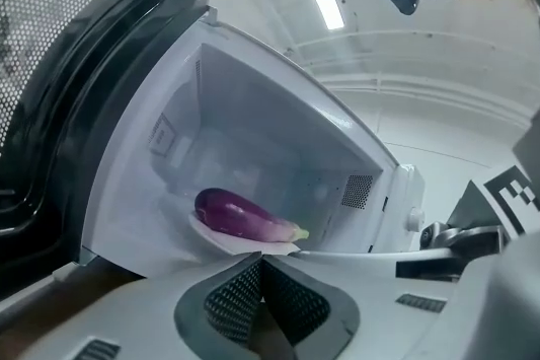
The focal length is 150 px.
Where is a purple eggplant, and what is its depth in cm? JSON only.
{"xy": [242, 214], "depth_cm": 15.2}
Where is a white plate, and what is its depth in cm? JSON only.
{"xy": [246, 243], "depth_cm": 15.1}
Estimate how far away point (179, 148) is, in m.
0.298
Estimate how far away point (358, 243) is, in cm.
19.3
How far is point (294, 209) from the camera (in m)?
0.353
